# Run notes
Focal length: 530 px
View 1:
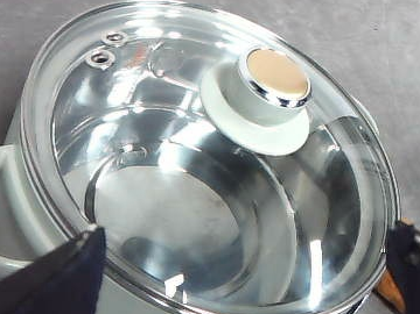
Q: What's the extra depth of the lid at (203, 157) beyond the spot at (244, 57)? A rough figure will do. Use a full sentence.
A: The lid at (203, 157) sits deeper in the scene than the spot at (244, 57), by 0.16 m.
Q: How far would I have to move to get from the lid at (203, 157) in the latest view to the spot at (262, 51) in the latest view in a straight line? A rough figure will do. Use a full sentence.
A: The lid at (203, 157) in the latest view and the spot at (262, 51) in the latest view sit about 0.16 m from each other.
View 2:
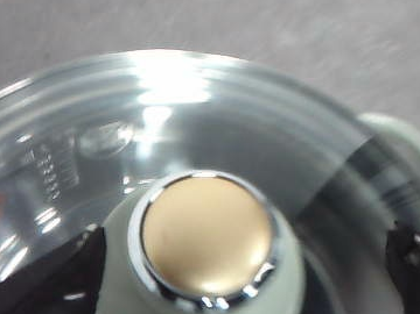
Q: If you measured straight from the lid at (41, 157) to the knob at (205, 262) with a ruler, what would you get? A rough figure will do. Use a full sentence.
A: The real-world distance between the lid at (41, 157) and the knob at (205, 262) is approximately 0.12 m.
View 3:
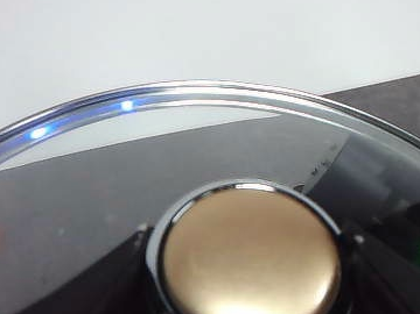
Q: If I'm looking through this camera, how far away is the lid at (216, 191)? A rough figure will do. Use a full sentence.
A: The lid at (216, 191) appears at a camera distance of 0.12 m.
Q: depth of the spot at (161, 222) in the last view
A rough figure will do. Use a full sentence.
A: The depth at the spot at (161, 222) in the last view is 0.12 m.
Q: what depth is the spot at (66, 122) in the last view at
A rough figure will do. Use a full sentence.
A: The depth at the spot at (66, 122) in the last view is 0.21 m.
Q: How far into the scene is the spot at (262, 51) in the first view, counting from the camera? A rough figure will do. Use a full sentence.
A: The distance between the camera and the spot at (262, 51) in the first view comes out to 0.29 m.
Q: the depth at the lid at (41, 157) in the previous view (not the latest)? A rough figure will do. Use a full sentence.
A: By my estimate, the lid at (41, 157) in the previous view (not the latest) is 0.25 m from the camera.
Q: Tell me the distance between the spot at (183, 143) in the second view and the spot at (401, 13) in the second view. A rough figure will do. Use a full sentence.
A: The distance separating the spot at (183, 143) in the second view and the spot at (401, 13) in the second view is roughly 0.35 m.
